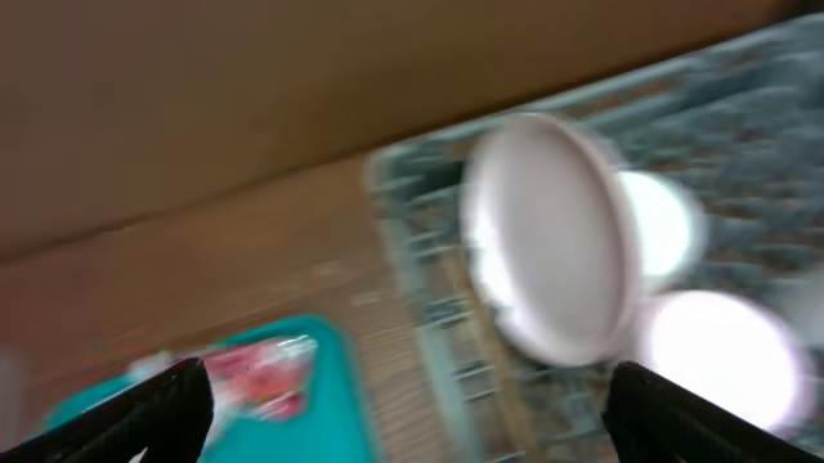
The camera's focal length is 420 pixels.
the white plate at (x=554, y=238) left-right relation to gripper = Right.
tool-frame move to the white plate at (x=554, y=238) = Right: 0.108 m, down: 0.065 m, forward: 0.211 m.
